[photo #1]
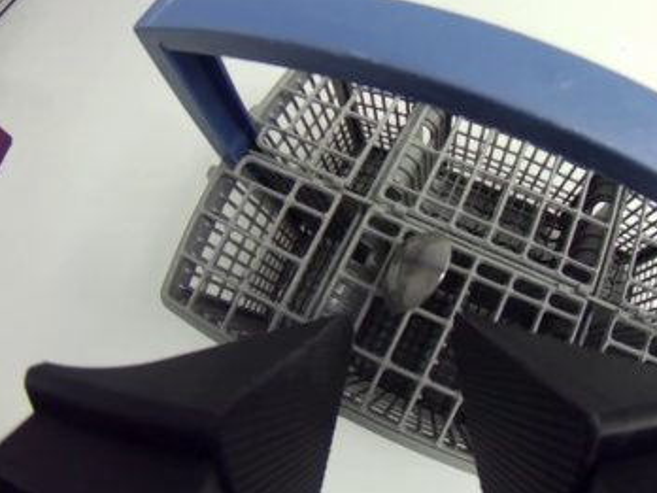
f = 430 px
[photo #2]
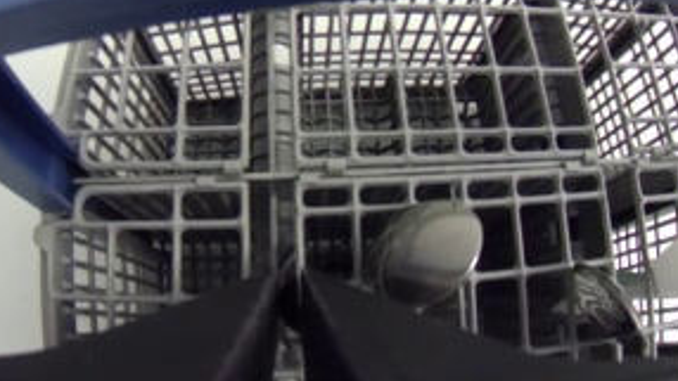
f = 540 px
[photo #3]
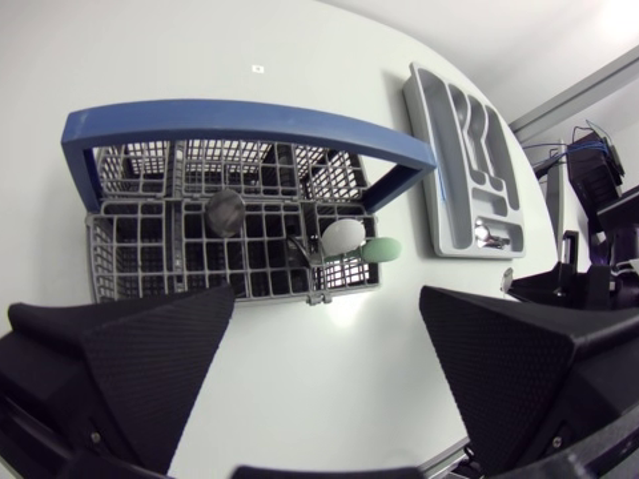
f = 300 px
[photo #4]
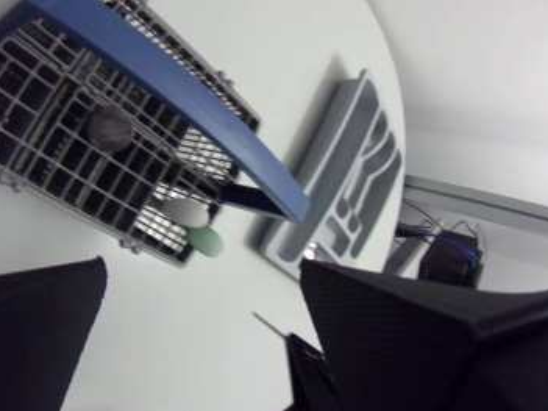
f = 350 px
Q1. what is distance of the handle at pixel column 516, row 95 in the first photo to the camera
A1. About 0.055 meters.

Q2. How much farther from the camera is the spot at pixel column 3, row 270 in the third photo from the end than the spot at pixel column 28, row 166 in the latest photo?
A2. 0.063 meters.

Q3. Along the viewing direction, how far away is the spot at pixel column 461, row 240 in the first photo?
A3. About 0.148 meters.

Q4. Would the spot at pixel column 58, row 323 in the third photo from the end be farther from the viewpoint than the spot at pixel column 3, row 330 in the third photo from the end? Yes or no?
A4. No.

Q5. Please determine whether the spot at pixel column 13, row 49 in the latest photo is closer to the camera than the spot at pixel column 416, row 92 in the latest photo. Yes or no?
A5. Yes.

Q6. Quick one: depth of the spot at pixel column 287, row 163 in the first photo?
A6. About 0.173 meters.

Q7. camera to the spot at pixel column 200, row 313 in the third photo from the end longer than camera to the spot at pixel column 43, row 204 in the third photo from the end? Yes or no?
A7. No.

